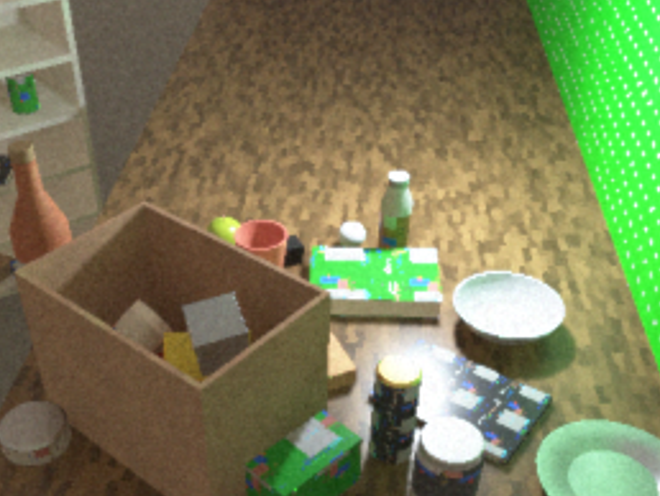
Relative to the camera, the surface at column 569, row 458 sits at a depth of ninety-nine centimetres.
The book at pixel column 379, row 282 is at a depth of one hundred twenty-three centimetres.
Judging by eye, the bowl at pixel column 507, row 308 is one hundred twenty-four centimetres from the camera.
The can at pixel column 34, row 433 sits ninety-six centimetres from the camera.
The depth of the block at pixel column 216, row 331 is eighty-seven centimetres.
From the lens, the surface at column 415, row 397 is about ninety-three centimetres away.
